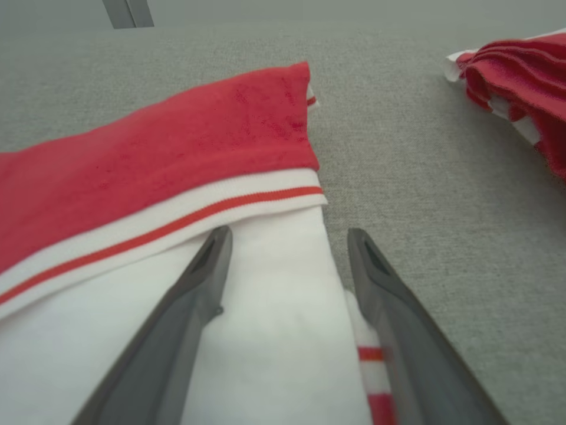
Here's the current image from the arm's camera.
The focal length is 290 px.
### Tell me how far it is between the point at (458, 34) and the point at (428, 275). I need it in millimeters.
257 millimetres

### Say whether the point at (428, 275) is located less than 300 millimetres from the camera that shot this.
Yes

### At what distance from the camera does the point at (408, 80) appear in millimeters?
199 millimetres

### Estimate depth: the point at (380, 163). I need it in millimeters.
149 millimetres

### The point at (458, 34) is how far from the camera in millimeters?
259 millimetres

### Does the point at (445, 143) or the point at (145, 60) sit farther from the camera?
The point at (145, 60)

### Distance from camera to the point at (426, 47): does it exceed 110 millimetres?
Yes

